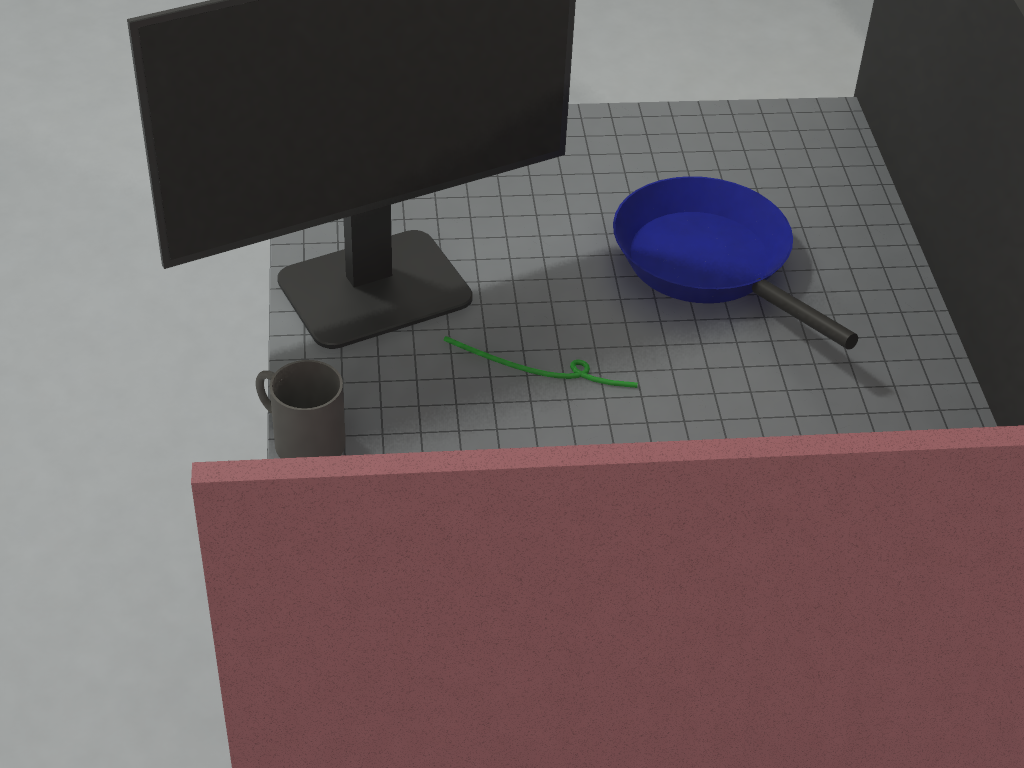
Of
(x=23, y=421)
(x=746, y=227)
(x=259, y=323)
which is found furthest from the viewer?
(x=259, y=323)

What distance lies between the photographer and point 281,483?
1.174 m

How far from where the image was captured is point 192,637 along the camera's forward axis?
272.7 centimetres

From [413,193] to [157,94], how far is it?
387mm

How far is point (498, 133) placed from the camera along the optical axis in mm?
2101

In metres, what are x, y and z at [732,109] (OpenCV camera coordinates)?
(0.331, -0.412, 2.508)

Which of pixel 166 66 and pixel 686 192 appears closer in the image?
pixel 166 66

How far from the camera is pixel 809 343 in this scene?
84.03 inches

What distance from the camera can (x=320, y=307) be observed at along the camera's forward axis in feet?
7.009

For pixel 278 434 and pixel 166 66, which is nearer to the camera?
pixel 166 66

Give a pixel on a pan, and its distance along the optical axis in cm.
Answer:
(712, 246), 226.4 cm

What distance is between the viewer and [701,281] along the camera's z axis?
2.210 meters

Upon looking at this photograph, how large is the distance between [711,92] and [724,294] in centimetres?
186.6

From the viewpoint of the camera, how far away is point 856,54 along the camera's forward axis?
13.338 feet

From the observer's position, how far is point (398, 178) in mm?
2070

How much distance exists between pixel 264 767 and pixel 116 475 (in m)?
1.651

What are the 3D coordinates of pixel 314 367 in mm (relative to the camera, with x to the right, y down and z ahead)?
(-230, -19, 1943)

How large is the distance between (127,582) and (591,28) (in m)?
1.967
